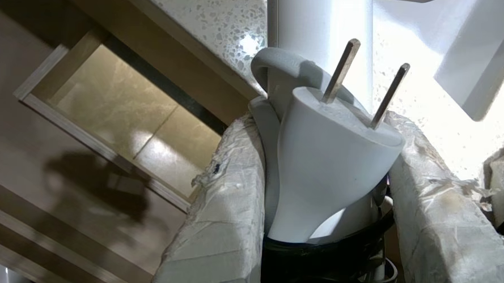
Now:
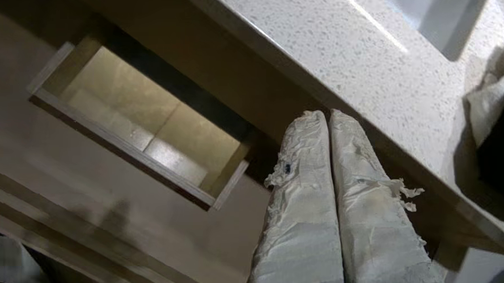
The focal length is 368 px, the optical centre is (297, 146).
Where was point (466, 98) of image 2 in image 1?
[488, 165]
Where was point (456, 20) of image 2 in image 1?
[484, 64]
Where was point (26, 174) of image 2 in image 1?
[12, 178]
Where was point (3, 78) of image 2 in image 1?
out of view
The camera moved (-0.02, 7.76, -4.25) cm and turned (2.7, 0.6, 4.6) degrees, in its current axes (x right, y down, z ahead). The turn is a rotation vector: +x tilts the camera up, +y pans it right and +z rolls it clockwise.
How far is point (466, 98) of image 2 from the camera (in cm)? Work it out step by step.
In image 1: (488, 165)
Lens distortion: small
Corrected for the turn = (488, 165) rotated by (-2.7, -0.6, -4.6) degrees = (485, 167)
Parallax in y = 167 - 98 = 69 px
Pixels from centre = 167 - 146 = 21 px
Depth = (focal length * move down - pixels from centre * move ahead) / parallax = (368 * 7.76 - 21 * (-4.25)) / 69 = (2855.68 - (-89.25)) / 69 = 2944.93 / 69 = 42.7 cm
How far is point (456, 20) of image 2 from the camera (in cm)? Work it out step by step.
In image 1: (484, 64)
Lens distortion: small
Corrected for the turn = (484, 64) rotated by (-2.7, -0.6, -4.6) degrees = (471, 68)
Parallax in y = 68 - 20 = 48 px
Pixels from centre = 68 - 146 = -78 px
Depth = (focal length * move down - pixels from centre * move ahead) / parallax = (368 * 7.76 - (-78) * (-4.25)) / 48 = (2855.68 - 331.5) / 48 = 2524.18 / 48 = 52.6 cm
